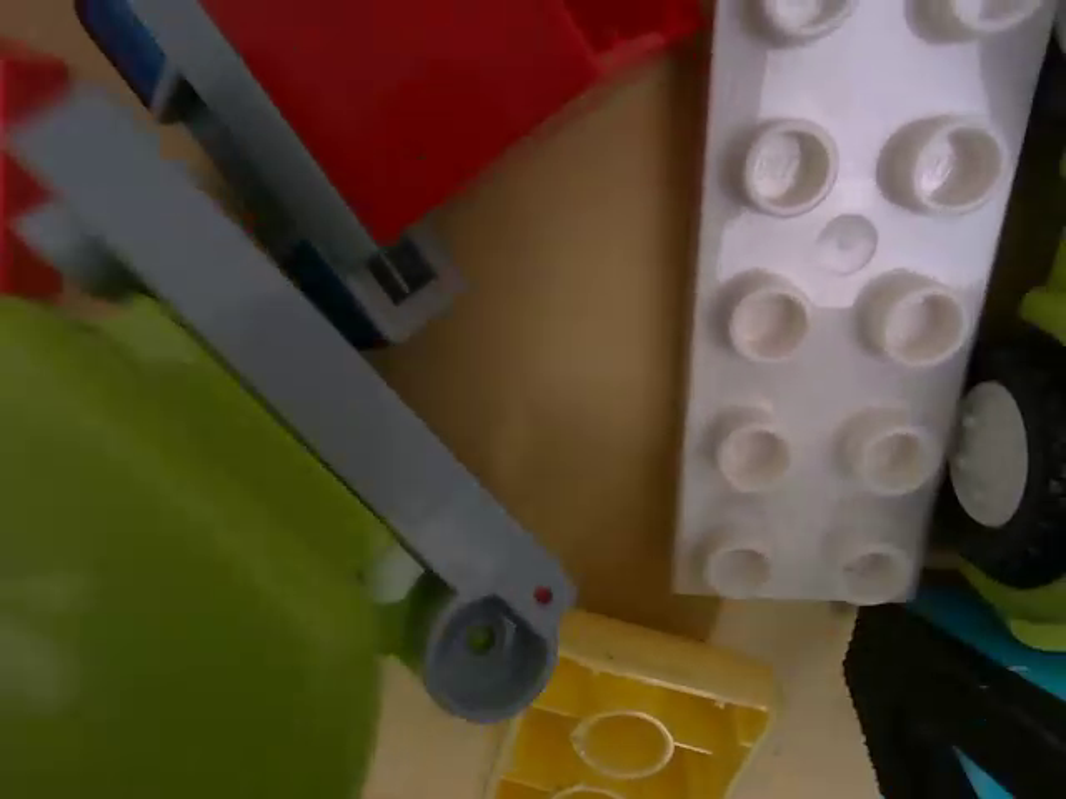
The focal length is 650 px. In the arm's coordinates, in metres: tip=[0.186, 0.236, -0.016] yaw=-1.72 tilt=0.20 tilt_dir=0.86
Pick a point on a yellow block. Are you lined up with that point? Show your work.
Yellow block: pixel (640, 708)
Going straight down, the gripper lands at: (550, 641)
Gap right in the image ~ 0.014 m
Gap up in the image ~ -0.005 m
Image right, in the arm's axes = (cos(yaw), sin(yaw)) = (cos(-1.72), sin(-1.72)) = (-0.149, -0.989)
Image up, in the arm's axes = (-sin(yaw), cos(yaw)) = (0.989, -0.149)
Move = gap right * image right + gap up * image up = 0.014 * (-0.149, -0.989) + (-0.005) * (0.989, -0.149) = (-0.007, -0.013) m
New position = tip + move = (0.186, 0.236) + (-0.007, -0.013) = (0.179, 0.223) m
Length of the move = sqrt((-0.007)**2 + (-0.013)**2) = 0.015 m
Lined up (within 0.02 m)? 0.015 < 0.02, so yes
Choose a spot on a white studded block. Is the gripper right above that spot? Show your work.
White studded block: pixel (833, 317)
Going straight down, the gripper lands at: (550, 641)
Gap right in the image ~ 0.034 m
Gap up in the image ~ 0.049 m
Image right, in the arm's axes = (cos(yaw), sin(yaw)) = (cos(-1.72), sin(-1.72)) = (-0.149, -0.989)
Image up, in the arm's axes = (-sin(yaw), cos(yaw)) = (0.989, -0.149)
Move = gap right * image right + gap up * image up = 0.034 * (-0.149, -0.989) + 0.049 * (0.989, -0.149) = (0.043, -0.041) m
New position = tip + move = (0.186, 0.236) + (0.043, -0.041) = (0.229, 0.195) m
Length of the move = sqrt(0.043**2 + (-0.041)**2) = 0.059 m
Lined up (within 0.02 m)? 0.059 >= 0.02, so no
